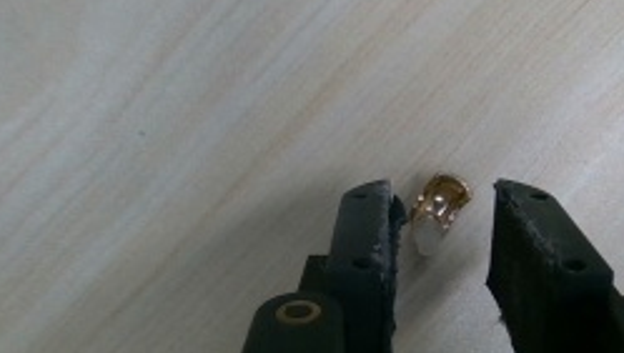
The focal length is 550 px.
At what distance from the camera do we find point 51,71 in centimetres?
11.8

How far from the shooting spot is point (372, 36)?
0.385ft

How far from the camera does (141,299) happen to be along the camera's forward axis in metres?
0.12

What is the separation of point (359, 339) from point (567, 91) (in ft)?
0.26

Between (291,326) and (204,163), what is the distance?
0.188 feet

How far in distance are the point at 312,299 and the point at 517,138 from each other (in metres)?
0.07

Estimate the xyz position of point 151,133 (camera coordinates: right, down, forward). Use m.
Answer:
(-0.032, -0.009, 0.117)

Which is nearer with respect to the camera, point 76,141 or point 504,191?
point 504,191

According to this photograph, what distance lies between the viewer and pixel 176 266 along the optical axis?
117 mm

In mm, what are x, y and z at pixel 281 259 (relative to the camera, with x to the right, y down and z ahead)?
(-6, 17, 117)

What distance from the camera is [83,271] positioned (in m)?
0.12

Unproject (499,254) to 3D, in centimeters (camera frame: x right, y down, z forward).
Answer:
(3.5, 1.4, 9.7)

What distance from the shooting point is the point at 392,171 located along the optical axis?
0.12 metres

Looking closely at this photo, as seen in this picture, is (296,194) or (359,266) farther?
(296,194)

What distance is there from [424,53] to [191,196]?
0.06 meters

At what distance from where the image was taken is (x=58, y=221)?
11.7 cm

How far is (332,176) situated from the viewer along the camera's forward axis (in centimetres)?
11.7

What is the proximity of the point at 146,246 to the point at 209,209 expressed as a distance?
1.5 cm

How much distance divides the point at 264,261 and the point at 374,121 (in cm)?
3.8

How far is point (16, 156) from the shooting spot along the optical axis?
0.385ft

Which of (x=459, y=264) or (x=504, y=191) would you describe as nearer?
(x=504, y=191)
